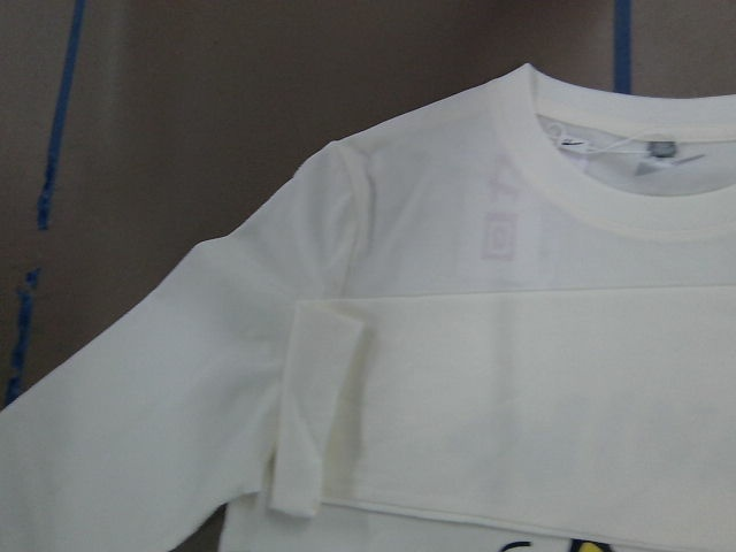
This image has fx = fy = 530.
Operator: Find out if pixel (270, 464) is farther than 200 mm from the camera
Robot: Yes
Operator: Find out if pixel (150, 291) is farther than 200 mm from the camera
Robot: Yes
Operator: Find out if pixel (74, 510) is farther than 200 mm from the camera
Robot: Yes
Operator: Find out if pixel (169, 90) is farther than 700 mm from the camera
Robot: No
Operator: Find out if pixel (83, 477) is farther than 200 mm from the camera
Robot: Yes
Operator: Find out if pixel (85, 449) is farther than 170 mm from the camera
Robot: Yes
